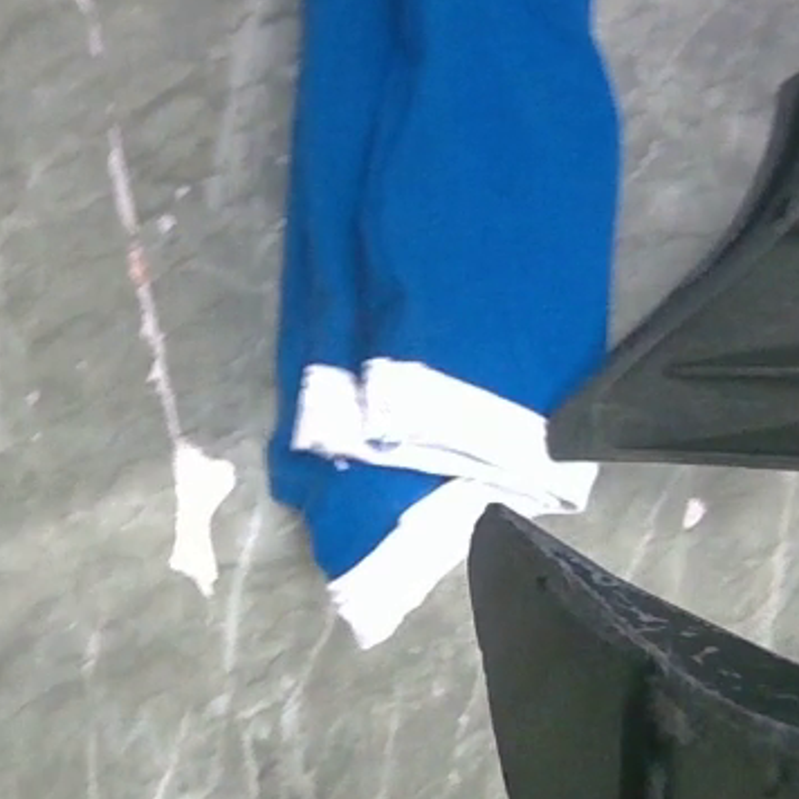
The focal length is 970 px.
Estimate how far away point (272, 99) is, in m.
0.245
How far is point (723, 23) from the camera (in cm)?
31.5
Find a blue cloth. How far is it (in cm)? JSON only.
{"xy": [452, 126], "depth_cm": 24.0}
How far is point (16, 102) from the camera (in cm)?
21.7
